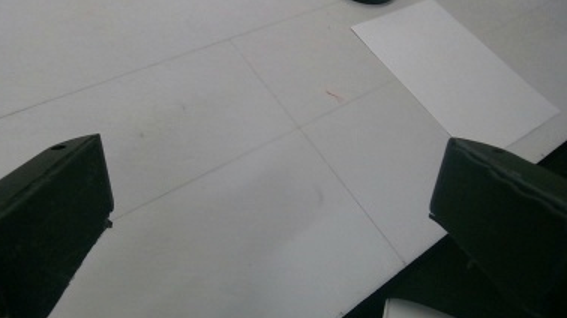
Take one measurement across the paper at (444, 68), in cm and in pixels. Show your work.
Actual span ≈ 14.6 cm
Opposite edges: (384, 16), (521, 136)
Apparent span = √((521 − 384)² + (136 − 16)²) = 182 px
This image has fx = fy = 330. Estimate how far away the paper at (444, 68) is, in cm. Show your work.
Depth = focal length × actual span / apparent span = 330 × 14.6 / 182 = 26.5 cm
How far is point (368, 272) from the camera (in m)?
0.183
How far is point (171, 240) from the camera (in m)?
0.176
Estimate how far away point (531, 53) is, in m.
0.290
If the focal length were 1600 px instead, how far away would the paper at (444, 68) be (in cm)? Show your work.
Depth = focal length × actual span / apparent span = 1600 × 14.6 / 182 = 128.4 cm
